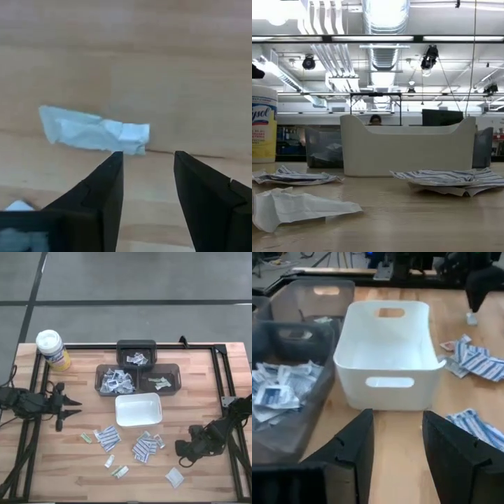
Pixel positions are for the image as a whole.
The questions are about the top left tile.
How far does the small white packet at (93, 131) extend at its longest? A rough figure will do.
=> Maybe 0.06 m.
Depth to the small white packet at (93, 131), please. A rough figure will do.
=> It's roughly 0.12 m from the lens.
